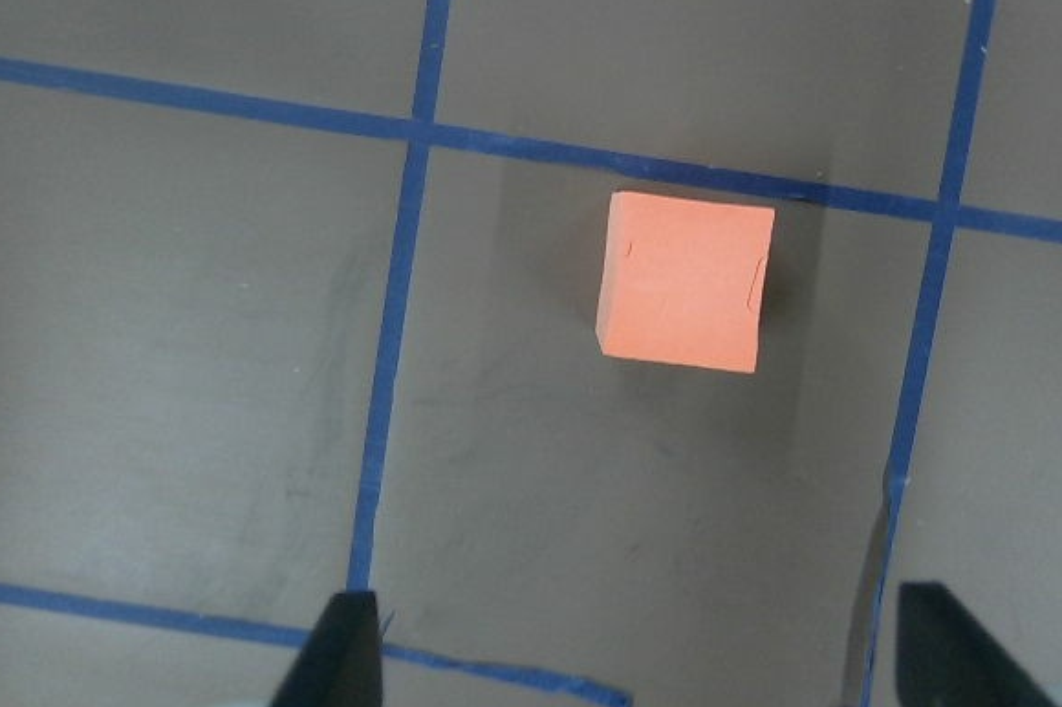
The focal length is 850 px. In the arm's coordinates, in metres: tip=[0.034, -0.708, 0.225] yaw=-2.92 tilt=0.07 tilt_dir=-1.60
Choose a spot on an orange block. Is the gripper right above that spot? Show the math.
Orange block: pixel (687, 281)
Spot straight below the gripper: (592, 412)
Error right in the image ≈ 0.035 m
Error up in the image ≈ 0.059 m
Image right, in the arm's axes = (cos(yaw), sin(yaw)) = (cos(-2.92), sin(-2.92)) = (-0.976, -0.220)
Image up, in the arm's axes = (-sin(yaw), cos(yaw)) = (0.220, -0.976)
Move = error right * image right + error up * image up = 0.035 * (-0.976, -0.220) + 0.059 * (0.220, -0.976) = (-0.021, -0.065) m
Goal = tip + move = (0.034, -0.708) + (-0.021, -0.065) = (0.013, -0.773) m
Distance to move = sqrt((-0.021)^2 + (-0.065)^2) = 0.068 m
Lined up (within 0.02 m)? 0.068 >= 0.02, so no
